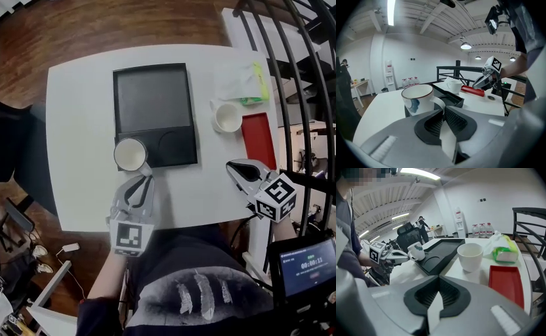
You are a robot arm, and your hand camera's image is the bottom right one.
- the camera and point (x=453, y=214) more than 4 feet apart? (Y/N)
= Y
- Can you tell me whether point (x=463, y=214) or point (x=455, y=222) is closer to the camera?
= point (x=463, y=214)
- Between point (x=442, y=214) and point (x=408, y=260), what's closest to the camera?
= point (x=408, y=260)
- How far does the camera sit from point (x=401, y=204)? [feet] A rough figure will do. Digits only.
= 7
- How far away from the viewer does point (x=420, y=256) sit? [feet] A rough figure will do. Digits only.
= 1
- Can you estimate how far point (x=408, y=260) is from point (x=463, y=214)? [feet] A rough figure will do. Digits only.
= 9
